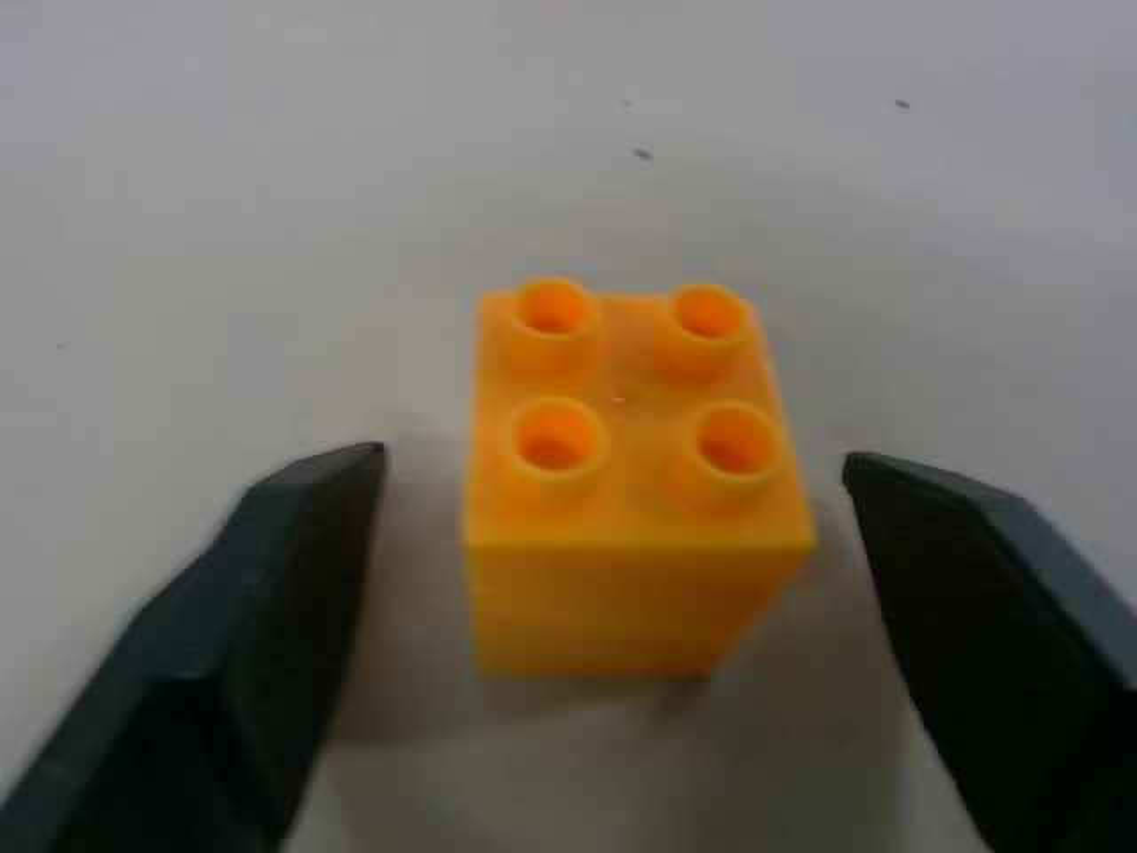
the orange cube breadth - 3.4 cm.
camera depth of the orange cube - 7.3 cm.
